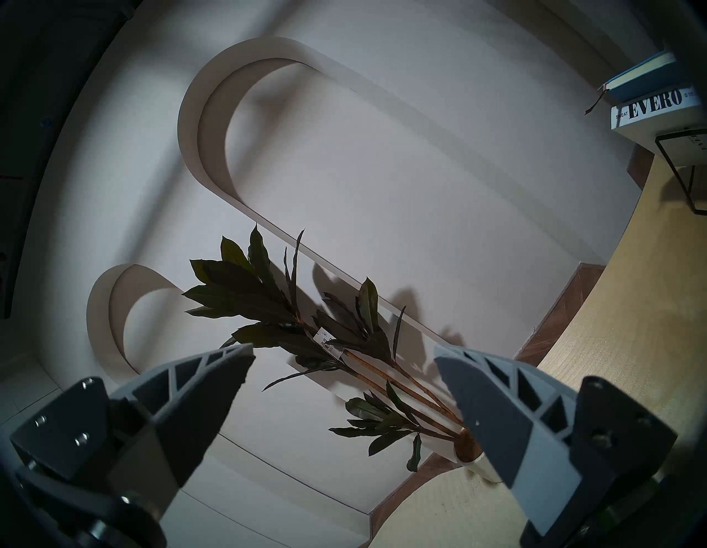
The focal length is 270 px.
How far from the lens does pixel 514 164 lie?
111.4 cm

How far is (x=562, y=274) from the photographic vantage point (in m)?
1.329

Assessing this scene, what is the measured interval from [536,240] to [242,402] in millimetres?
1870

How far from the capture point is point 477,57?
1.050 metres

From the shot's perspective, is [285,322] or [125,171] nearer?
[285,322]

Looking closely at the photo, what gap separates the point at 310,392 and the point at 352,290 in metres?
0.677

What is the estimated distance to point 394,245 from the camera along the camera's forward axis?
1.366m

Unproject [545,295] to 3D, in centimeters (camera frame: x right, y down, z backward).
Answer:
(108.3, 12.8, -135.3)

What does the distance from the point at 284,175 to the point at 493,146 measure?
1.000 metres

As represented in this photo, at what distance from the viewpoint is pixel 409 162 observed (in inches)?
51.28

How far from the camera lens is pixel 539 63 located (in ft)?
3.912

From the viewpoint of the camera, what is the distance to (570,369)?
1.111ft

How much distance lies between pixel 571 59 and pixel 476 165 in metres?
1.042

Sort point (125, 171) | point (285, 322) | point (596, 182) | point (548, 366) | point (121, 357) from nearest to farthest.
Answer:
1. point (548, 366)
2. point (285, 322)
3. point (596, 182)
4. point (125, 171)
5. point (121, 357)

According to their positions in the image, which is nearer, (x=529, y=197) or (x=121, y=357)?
(x=529, y=197)

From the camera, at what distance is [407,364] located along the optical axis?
1246mm

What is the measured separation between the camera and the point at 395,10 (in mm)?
1035

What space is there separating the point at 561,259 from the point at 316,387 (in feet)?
4.949

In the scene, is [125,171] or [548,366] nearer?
[548,366]

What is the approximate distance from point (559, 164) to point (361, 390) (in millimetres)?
1424

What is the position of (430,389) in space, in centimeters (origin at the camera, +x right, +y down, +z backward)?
(40.7, 57.1, -125.5)

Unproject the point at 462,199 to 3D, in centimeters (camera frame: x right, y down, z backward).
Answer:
(58.3, -36.6, -131.2)

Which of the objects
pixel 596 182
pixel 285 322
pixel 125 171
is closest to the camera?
pixel 285 322
